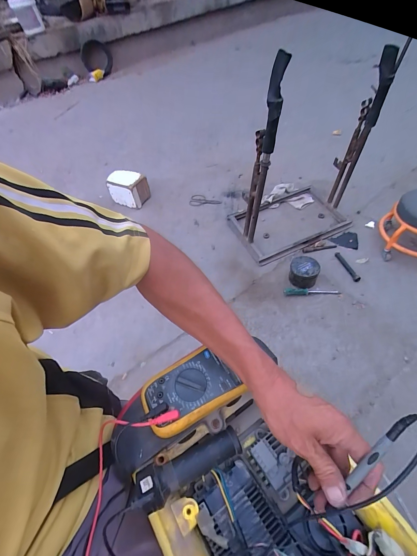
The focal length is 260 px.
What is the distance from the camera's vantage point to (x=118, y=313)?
3.616 feet

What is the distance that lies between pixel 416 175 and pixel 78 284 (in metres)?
1.939

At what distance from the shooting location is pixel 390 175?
1.567 m

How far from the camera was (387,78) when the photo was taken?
96.7 cm

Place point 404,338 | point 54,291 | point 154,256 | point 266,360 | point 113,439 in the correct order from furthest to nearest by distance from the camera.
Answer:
point 404,338
point 113,439
point 154,256
point 266,360
point 54,291

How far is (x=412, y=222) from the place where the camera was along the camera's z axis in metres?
1.111

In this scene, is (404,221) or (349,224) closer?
(404,221)

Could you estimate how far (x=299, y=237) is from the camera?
1.295 m

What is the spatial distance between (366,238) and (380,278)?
256mm

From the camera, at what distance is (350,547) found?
0.290 meters

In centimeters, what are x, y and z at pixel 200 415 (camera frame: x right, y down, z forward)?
(-1.1, 18.7, 35.6)

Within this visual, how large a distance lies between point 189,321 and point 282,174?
4.921 ft

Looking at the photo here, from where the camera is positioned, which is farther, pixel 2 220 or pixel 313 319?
pixel 313 319

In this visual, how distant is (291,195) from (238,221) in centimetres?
36.9

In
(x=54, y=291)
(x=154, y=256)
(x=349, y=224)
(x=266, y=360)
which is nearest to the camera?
(x=54, y=291)

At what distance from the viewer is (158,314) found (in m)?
1.077

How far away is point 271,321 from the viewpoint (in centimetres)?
111.2

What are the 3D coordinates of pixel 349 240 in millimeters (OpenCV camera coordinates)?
(698, -186, 1299)

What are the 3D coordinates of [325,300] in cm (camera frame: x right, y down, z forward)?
(50.2, 9.4, 112.9)

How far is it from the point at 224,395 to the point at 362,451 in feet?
0.539

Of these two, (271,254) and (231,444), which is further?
(271,254)

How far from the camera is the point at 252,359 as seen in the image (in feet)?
0.997

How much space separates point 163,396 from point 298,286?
0.931m
